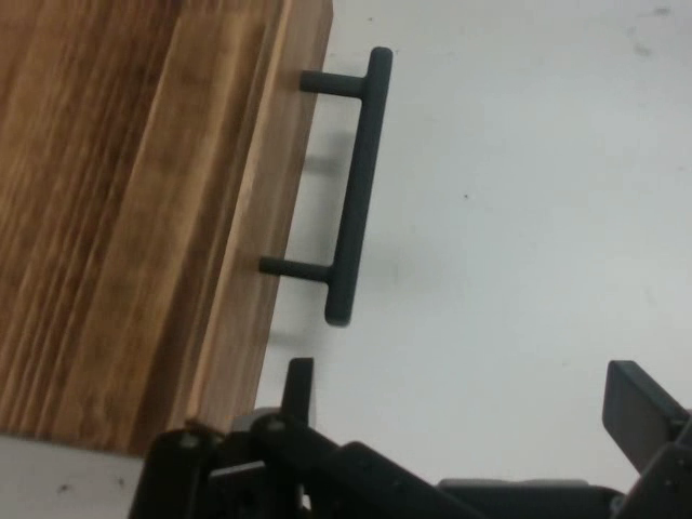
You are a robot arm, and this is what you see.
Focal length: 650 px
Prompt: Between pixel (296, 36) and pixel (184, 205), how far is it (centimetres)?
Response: 13.5 cm

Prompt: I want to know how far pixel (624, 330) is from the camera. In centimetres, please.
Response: 42.0 cm

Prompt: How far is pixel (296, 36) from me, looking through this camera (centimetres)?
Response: 38.8 cm

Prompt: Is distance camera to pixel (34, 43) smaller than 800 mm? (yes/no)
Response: yes

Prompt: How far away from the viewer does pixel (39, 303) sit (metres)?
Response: 0.304 m

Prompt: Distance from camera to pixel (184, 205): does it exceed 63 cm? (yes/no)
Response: no

